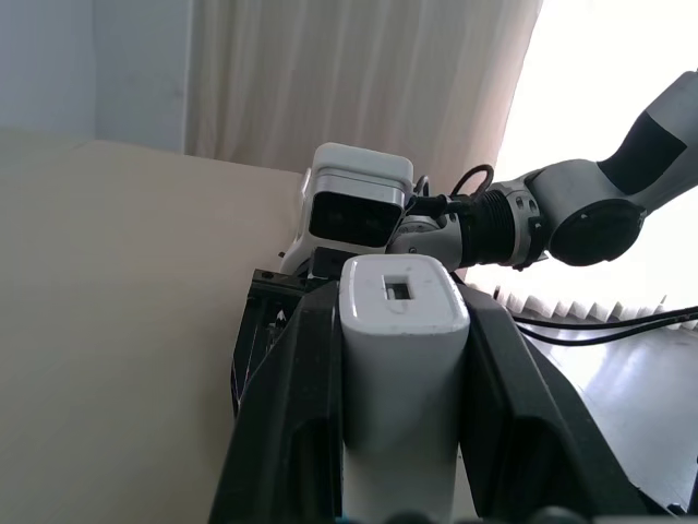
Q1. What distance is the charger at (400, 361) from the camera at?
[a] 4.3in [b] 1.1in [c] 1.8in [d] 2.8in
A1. d

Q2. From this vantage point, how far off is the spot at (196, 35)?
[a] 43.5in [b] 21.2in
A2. a

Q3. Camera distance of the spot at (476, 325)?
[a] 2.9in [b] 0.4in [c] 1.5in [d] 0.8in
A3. a

